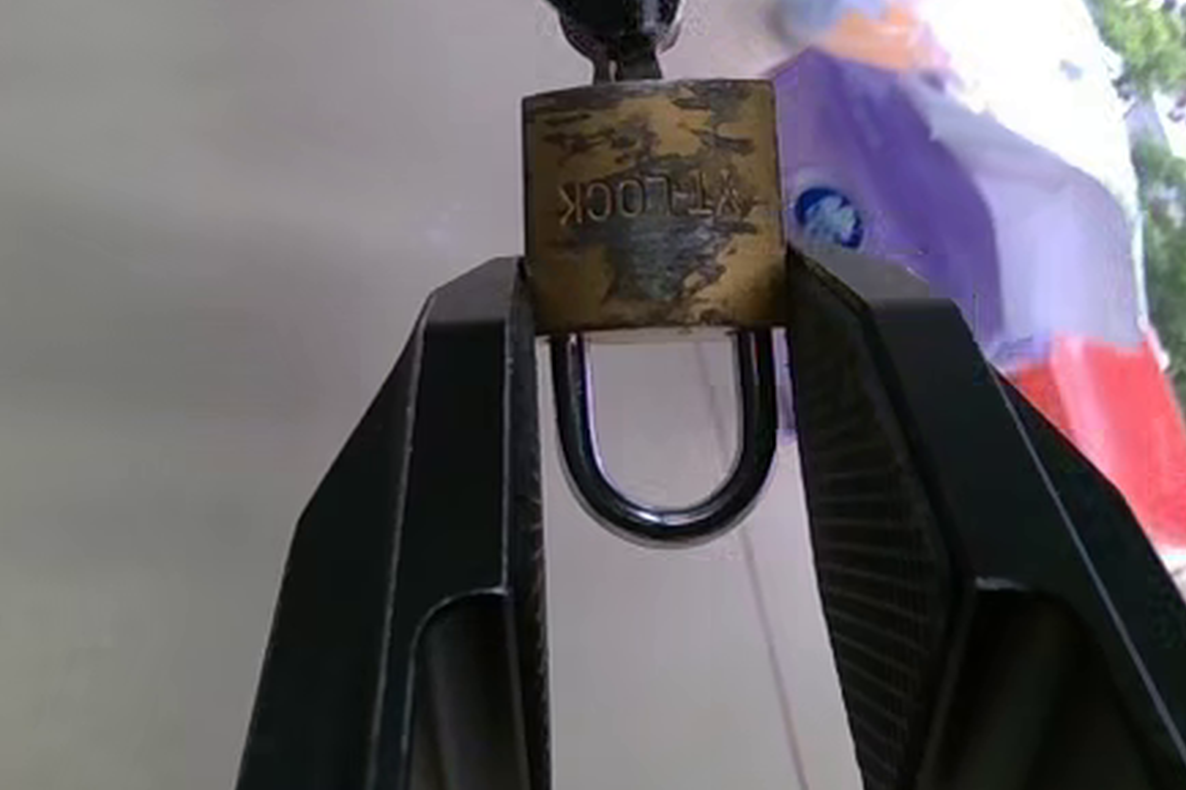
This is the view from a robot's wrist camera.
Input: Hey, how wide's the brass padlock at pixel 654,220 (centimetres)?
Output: 2.3 centimetres
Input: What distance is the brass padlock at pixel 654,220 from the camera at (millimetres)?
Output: 98 millimetres
